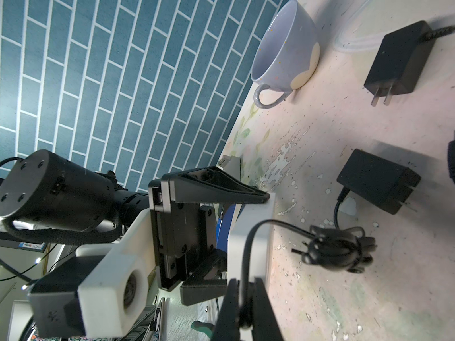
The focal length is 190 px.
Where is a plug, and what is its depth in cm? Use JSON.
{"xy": [405, 47], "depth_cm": 17.1}
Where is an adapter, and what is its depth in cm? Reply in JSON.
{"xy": [384, 181], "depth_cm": 15.3}
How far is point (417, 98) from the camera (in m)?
0.173
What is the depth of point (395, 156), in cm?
17.5
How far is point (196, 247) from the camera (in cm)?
20.5
